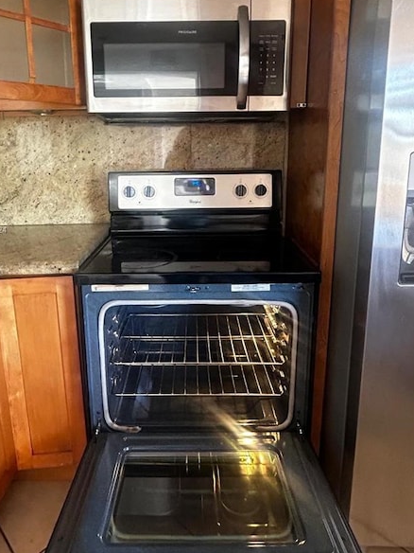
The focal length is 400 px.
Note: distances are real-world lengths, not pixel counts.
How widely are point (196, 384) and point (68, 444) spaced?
21.5 inches

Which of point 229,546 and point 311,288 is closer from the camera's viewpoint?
point 229,546

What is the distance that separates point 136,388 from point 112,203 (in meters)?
0.76

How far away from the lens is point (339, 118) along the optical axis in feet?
4.06

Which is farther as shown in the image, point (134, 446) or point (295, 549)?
point (134, 446)

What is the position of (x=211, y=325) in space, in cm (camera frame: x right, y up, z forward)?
(1, -20, 168)

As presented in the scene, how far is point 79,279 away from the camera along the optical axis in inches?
49.4

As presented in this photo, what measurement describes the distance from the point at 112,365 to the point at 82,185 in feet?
3.13

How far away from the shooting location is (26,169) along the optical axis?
1862 mm

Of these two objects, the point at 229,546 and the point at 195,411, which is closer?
the point at 229,546

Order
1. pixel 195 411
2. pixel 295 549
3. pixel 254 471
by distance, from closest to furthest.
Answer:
pixel 295 549 → pixel 254 471 → pixel 195 411

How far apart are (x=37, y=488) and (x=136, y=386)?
2.10ft

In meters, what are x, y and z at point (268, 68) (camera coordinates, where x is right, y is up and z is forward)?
(0.23, 0.78, 1.41)

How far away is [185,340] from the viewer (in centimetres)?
164

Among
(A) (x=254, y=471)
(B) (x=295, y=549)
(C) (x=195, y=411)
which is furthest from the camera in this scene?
(C) (x=195, y=411)

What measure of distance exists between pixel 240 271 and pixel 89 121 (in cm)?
114

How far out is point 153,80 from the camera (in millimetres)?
1404

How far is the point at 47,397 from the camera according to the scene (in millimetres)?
1509

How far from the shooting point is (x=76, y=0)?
1361mm

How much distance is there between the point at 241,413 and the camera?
151 cm

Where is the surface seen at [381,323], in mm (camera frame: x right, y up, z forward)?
(501, -128, 1195)

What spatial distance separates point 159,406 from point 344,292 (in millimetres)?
779

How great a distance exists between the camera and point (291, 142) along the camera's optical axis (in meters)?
1.80
